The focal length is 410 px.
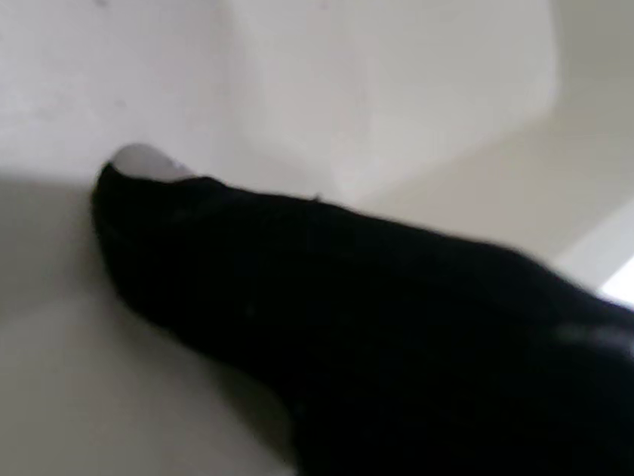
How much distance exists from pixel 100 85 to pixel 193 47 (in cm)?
3.0

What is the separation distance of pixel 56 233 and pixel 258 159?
0.067 metres

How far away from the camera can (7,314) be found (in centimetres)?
10.6

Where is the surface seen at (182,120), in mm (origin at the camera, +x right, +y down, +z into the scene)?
(-42, -36, 123)

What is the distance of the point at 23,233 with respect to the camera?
0.105 metres

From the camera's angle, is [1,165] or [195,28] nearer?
[1,165]

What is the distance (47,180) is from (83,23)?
4.3cm

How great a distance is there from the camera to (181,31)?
0.118 m

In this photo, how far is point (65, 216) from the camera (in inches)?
4.32

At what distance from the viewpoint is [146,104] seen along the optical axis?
0.382ft

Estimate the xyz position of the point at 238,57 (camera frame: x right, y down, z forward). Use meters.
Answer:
(-0.025, -0.058, 0.129)

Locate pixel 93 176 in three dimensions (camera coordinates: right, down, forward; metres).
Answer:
(-0.064, -0.018, 0.112)

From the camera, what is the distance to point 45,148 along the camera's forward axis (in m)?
0.104

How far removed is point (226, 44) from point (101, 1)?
37 millimetres

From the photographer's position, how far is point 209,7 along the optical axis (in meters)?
0.121

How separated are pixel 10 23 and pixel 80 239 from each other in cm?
5.7

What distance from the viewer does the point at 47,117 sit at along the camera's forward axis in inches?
4.03

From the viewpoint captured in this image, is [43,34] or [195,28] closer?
[43,34]

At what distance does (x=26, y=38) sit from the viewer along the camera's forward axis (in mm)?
96

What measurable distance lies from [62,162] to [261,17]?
7.6 centimetres
